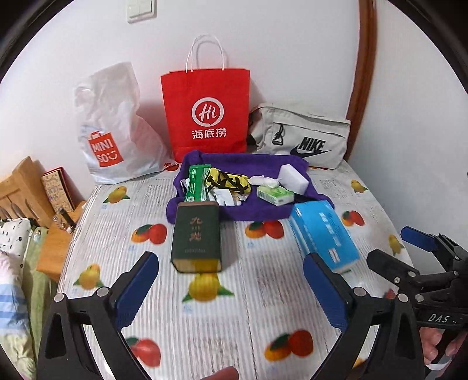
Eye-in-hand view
The camera sees the purple towel at a depth of 37 cm.
Checking the dark green box against the green packet near column 197, row 172, the one with less depth is the dark green box.
The physical width of the dark green box comes out to 8 cm.
From the lens, the red paper bag near column 205, row 102 is about 41 cm away.
